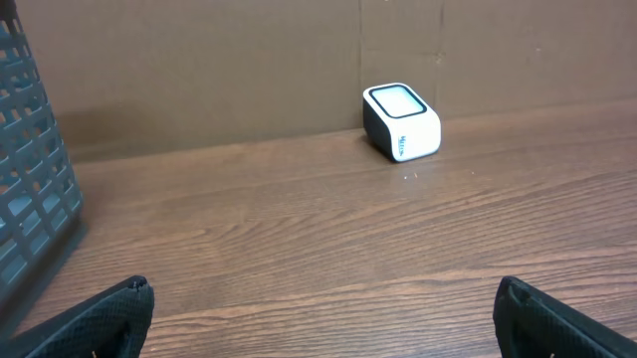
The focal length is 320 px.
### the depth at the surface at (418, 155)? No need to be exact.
20 inches

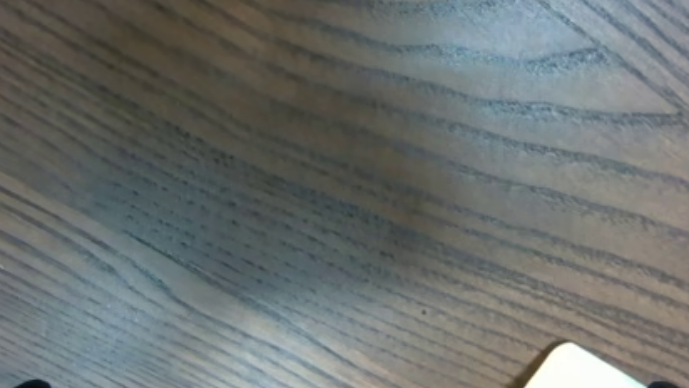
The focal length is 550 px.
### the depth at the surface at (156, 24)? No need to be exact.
6 inches

